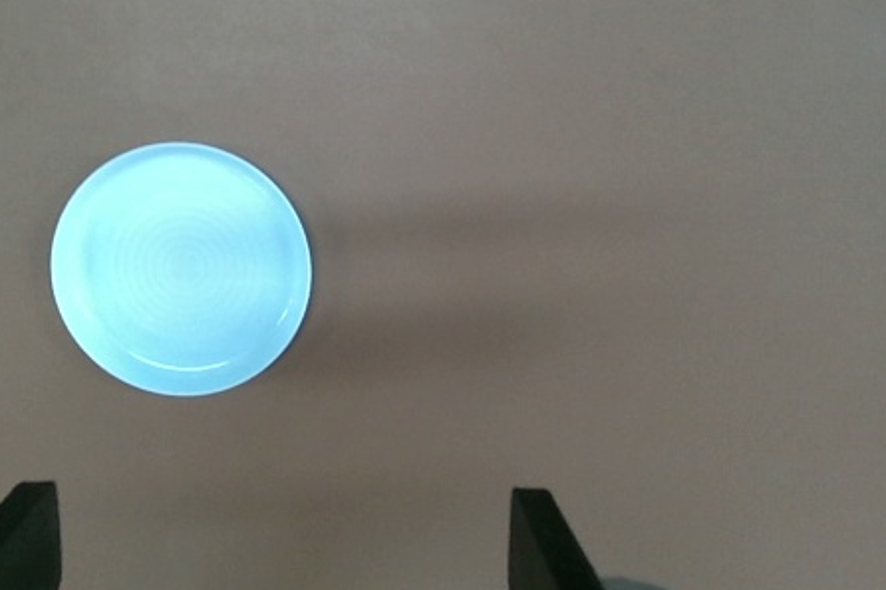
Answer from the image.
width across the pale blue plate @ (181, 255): 18.6 centimetres
